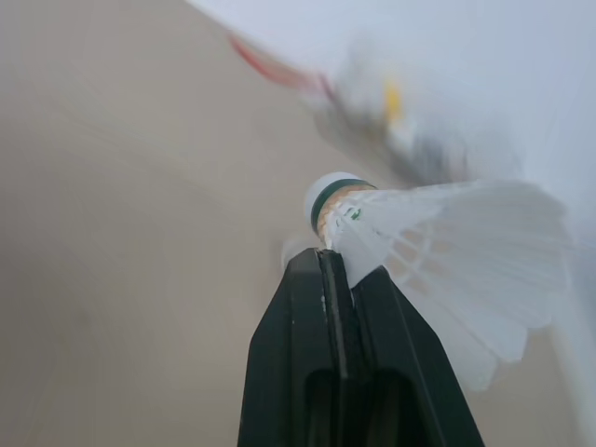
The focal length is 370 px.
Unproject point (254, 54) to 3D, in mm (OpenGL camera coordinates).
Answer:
(-63, 236, -514)

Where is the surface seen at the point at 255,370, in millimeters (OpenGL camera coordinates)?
(-7, -24, -59)

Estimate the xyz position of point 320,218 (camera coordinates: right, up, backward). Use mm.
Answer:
(6, 1, -105)

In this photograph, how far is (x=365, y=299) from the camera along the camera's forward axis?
67 millimetres

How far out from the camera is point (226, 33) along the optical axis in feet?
1.702

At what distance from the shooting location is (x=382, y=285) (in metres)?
0.070

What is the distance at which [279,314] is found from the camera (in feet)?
0.220

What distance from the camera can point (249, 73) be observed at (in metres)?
0.471

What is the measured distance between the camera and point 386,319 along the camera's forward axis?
63 mm

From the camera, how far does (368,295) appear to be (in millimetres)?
68

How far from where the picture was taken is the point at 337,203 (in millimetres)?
104

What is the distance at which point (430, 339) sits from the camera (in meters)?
0.064
